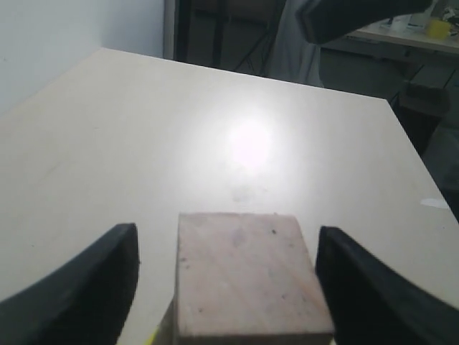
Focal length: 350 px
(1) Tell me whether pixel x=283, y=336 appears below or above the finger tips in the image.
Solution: below
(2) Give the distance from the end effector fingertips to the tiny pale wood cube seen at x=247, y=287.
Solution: 3.0 centimetres
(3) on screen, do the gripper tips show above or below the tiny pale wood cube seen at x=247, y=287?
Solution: above
